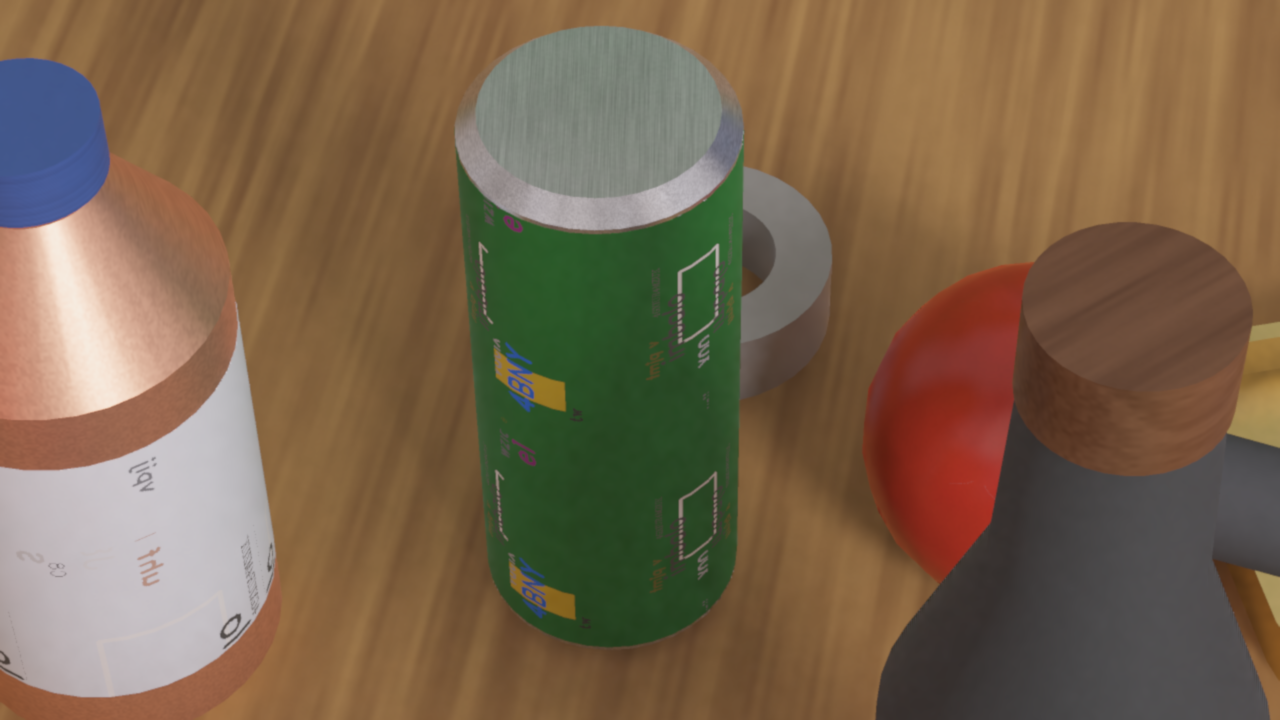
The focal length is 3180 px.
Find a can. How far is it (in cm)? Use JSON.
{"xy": [605, 329], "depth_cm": 58.5}
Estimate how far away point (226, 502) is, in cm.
62.0
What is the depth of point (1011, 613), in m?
0.450
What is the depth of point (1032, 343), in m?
0.413
